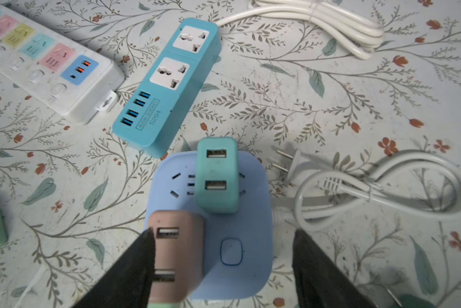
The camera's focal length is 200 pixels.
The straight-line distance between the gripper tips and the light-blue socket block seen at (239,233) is 5.0cm.
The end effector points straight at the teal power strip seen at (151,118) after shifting 6.8cm left and 0.4cm up.
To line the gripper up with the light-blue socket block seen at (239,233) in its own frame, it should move 1.2cm right and 3.7cm down.
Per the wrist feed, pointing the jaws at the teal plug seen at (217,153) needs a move up.
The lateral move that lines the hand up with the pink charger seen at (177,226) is 2.4cm left.
